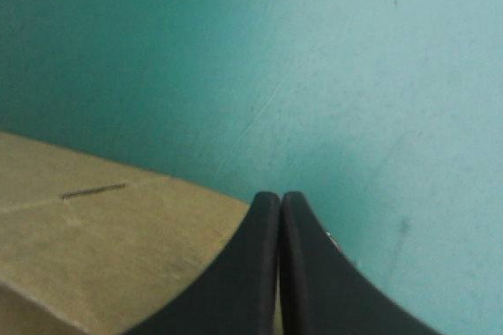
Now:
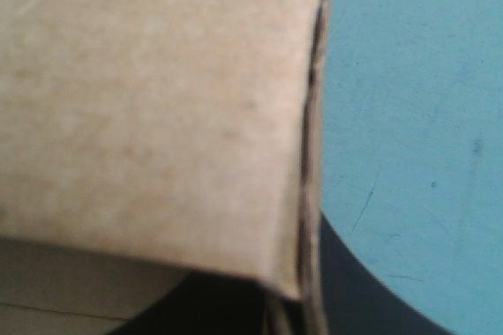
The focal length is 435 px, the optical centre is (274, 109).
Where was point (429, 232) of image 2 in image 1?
hidden
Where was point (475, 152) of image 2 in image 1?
[401, 231]
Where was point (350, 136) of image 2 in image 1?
hidden
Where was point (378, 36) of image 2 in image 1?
[312, 111]
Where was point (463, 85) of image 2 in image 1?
[397, 161]
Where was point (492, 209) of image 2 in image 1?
[412, 289]
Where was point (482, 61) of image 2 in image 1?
[420, 133]
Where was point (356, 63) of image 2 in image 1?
[289, 142]
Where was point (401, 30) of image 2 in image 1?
[336, 103]
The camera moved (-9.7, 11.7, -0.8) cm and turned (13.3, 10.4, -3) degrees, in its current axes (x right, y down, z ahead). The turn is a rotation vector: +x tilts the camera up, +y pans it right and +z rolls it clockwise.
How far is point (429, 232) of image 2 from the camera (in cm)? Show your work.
Same point in image 1: hidden, so can't triangulate
Estimated depth ≈ 24.9 cm
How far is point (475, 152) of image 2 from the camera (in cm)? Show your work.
Same point in image 1: (401, 231)
Lens distortion: small
Corrected for the turn = (401, 231) rotated by (-13.3, -10.4, 3) degrees = (317, 348)
Shift in y = 348 - 152 = 196 px
Pixels from centre = 348 - 109 = 239 px
Depth = (focal length · move down - pixels from centre · move ahead) / shift = (435 · 11.7 - 239 · (-0.8)) / 196 = (5089.5 - (-191.2)) / 196 = 5280.7 / 196 = 26.9 cm
